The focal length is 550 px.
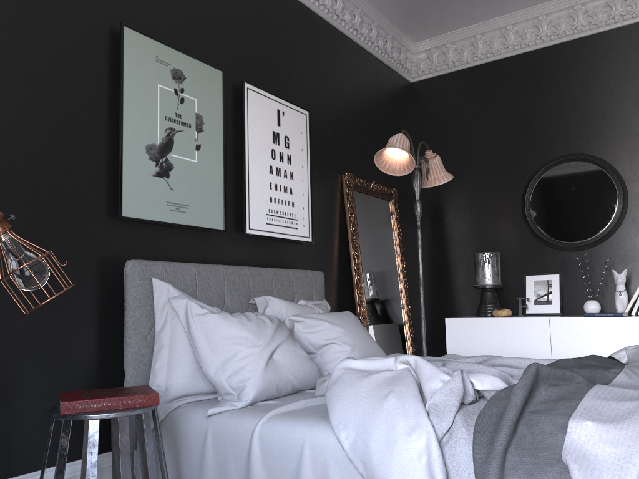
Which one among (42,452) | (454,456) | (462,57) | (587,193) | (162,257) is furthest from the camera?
(462,57)

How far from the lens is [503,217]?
5598 millimetres

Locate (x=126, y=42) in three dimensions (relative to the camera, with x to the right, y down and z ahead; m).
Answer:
(-1.05, -1.14, 3.02)

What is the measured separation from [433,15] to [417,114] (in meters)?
1.05

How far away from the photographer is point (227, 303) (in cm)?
334

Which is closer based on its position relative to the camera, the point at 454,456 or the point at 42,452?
the point at 454,456

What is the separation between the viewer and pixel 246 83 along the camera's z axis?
3.82 m

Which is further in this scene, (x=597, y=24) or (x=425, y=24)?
(x=425, y=24)

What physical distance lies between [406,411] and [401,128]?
446 centimetres

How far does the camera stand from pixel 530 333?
15.6 ft

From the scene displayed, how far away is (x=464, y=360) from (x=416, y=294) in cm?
304

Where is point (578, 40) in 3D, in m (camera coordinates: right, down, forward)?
(2.48, -2.01, 5.31)

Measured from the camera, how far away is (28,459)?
8.10ft

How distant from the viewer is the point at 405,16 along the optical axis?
5572mm

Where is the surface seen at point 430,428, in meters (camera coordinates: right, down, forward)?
(0.37, 0.60, 1.85)

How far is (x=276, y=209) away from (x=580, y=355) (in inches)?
108

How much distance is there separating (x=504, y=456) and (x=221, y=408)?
4.22 feet

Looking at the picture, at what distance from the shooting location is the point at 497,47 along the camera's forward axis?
18.7ft

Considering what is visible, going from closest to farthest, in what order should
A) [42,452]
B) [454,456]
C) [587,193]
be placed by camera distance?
[454,456], [42,452], [587,193]

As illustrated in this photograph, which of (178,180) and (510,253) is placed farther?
(510,253)

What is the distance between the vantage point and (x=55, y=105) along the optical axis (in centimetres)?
270

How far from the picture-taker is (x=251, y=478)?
226cm

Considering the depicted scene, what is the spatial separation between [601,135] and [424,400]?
409cm
